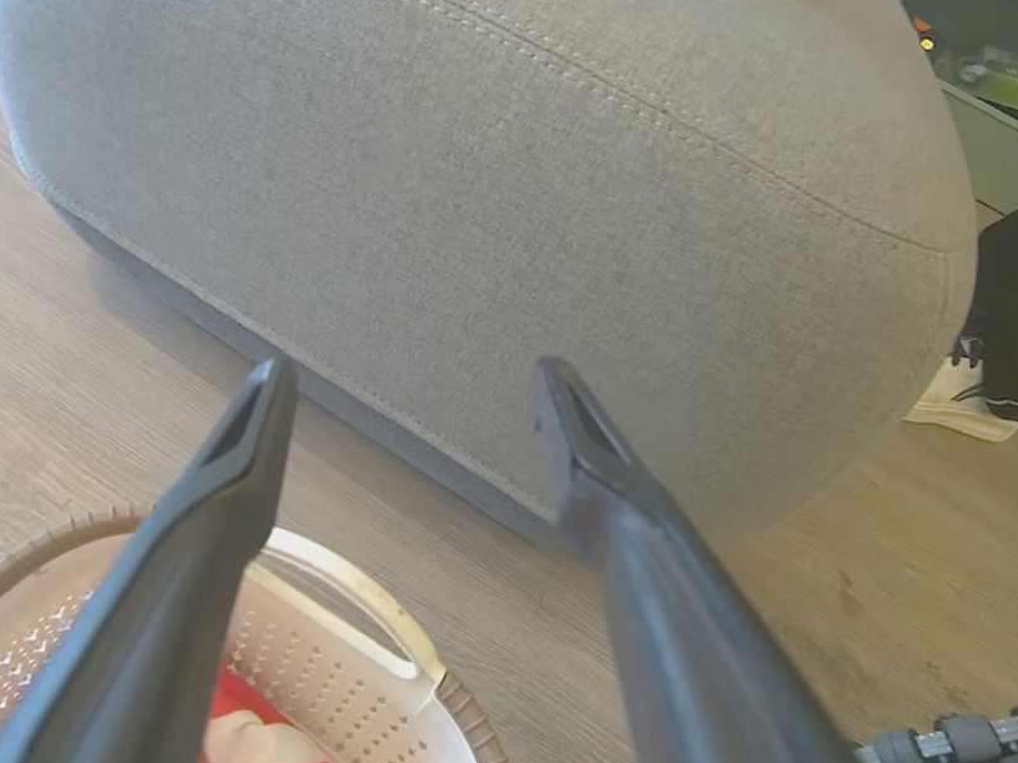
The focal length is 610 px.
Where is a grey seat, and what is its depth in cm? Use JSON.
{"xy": [488, 148], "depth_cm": 26.7}
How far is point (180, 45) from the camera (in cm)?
30.4
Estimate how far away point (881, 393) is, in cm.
26.1
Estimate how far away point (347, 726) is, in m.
0.30
